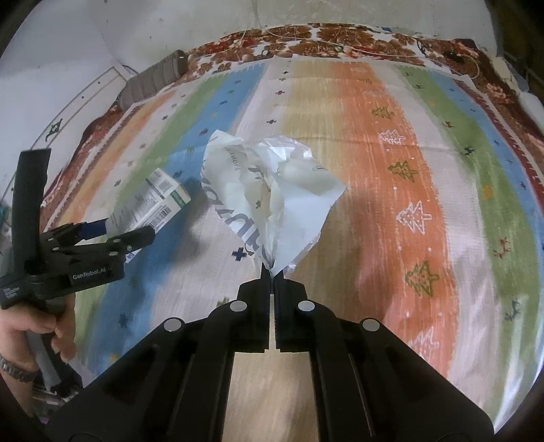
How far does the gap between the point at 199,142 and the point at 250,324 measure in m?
0.353

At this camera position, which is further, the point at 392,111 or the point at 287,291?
the point at 392,111

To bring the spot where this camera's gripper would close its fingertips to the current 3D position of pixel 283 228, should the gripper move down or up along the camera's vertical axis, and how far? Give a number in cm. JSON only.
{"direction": "up", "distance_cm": 3.0}

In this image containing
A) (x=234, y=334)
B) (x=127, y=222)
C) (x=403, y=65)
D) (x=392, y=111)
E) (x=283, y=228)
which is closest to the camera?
(x=234, y=334)

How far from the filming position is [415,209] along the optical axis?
0.628 ft

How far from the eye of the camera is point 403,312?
0.143m

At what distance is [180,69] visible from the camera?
0.708 m

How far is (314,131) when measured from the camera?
11.49 inches

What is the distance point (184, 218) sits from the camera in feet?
0.844

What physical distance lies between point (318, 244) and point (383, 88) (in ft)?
1.253

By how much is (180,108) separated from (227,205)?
52.1 centimetres

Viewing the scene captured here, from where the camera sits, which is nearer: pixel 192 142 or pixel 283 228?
pixel 283 228

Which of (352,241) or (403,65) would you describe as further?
(403,65)

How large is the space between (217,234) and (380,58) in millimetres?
687

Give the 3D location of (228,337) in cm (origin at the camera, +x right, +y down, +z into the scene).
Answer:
(-1.4, 4.1, 6.1)

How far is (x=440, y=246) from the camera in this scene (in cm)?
16.3

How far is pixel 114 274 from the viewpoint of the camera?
0.115 meters

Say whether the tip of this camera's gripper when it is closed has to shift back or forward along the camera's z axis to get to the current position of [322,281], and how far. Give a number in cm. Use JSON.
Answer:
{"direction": "forward", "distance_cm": 5.0}

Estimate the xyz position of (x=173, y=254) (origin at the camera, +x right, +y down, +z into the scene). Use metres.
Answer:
(-0.116, 0.047, 0.231)

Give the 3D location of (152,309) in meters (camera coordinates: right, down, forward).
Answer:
(-0.135, 0.108, 0.195)

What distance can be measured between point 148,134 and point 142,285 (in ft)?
1.374

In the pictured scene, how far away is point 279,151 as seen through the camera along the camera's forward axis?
0.123 meters

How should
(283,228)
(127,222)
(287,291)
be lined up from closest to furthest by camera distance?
(287,291) → (283,228) → (127,222)

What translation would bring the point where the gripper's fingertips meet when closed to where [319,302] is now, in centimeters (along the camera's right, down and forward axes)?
(4.3, 4.0, 4.0)

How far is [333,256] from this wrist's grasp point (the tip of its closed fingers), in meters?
0.084

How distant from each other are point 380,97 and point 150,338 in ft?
1.497

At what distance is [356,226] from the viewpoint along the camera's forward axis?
199mm
